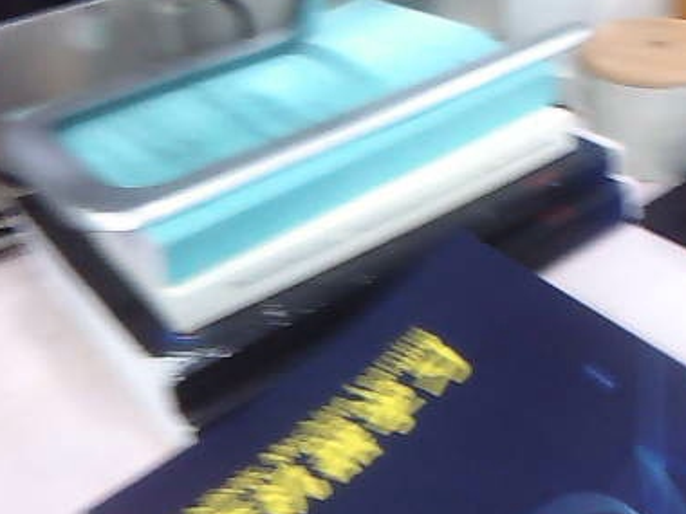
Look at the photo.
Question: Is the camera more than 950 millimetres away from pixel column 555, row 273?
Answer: No

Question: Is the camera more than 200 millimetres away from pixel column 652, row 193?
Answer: Yes

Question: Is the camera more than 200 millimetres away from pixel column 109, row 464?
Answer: Yes

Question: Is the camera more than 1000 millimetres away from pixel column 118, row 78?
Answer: No

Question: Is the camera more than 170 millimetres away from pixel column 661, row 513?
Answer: Yes

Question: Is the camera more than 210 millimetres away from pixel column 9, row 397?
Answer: Yes

